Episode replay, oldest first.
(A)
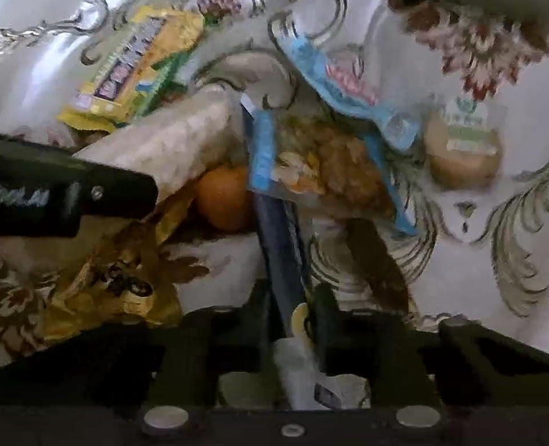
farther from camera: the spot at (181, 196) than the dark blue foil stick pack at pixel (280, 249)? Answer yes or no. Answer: Yes.
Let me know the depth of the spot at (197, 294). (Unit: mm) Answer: Approx. 178 millimeters.
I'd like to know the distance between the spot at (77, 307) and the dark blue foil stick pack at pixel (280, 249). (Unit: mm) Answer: Approx. 89 millimeters.
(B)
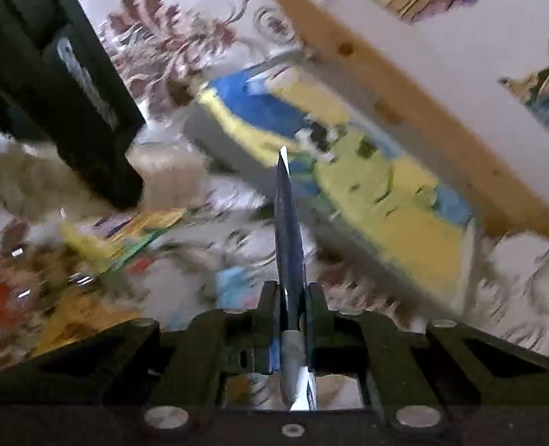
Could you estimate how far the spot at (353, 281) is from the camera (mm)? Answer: Approx. 406 millimeters.
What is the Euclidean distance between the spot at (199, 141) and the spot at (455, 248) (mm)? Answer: Approx. 351 millimeters.
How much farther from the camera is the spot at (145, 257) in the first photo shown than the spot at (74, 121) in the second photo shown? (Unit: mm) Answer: 82 millimeters.
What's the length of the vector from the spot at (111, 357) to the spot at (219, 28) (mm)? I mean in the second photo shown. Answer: Approx. 483 millimeters.
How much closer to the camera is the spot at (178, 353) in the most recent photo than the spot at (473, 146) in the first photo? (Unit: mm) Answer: 136 millimeters.
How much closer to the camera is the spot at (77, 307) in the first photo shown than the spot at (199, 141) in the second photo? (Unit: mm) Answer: 259 millimeters.
